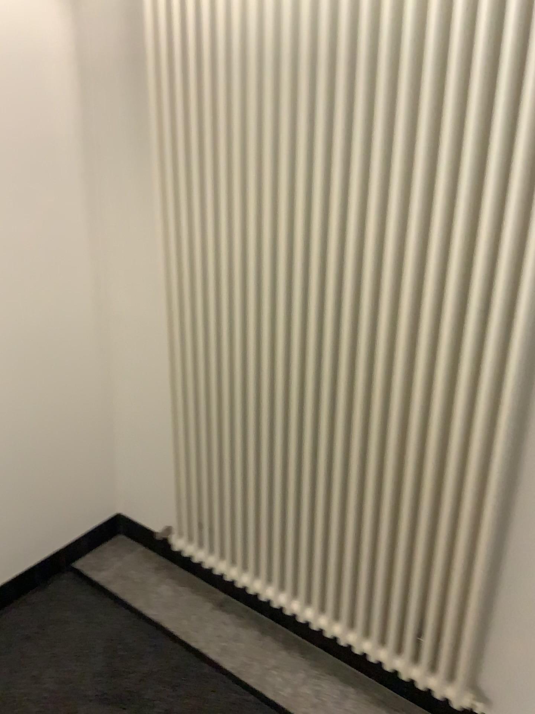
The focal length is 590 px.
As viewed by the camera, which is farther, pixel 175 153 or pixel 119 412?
pixel 119 412

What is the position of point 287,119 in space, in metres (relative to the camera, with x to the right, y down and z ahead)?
(0.05, -0.51, 1.32)

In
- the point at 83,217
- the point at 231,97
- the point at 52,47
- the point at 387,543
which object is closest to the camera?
the point at 231,97

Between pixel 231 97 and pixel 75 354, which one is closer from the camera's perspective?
pixel 231 97

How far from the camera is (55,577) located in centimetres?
208

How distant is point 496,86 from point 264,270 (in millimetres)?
646

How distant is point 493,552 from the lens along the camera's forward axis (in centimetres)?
141

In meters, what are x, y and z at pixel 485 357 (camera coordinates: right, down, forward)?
(0.44, 0.02, 1.20)

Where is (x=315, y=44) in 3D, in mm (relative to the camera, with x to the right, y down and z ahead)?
(100, -629, 1230)

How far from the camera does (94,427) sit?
2.15 metres

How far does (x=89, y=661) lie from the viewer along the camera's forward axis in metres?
1.76

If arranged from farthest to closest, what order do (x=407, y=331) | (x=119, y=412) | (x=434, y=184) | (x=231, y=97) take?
(x=119, y=412), (x=231, y=97), (x=407, y=331), (x=434, y=184)

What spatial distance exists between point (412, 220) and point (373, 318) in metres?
0.24

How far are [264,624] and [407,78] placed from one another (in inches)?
63.2

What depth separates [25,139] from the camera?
5.56ft

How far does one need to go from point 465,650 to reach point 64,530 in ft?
4.54

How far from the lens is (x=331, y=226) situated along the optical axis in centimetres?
133

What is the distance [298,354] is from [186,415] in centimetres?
48

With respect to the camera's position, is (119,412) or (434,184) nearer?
(434,184)

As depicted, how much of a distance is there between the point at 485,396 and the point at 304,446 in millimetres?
505

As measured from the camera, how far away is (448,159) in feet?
3.68

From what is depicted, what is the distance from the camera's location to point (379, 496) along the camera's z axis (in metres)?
1.47

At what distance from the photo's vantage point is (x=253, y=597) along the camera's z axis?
1897 mm
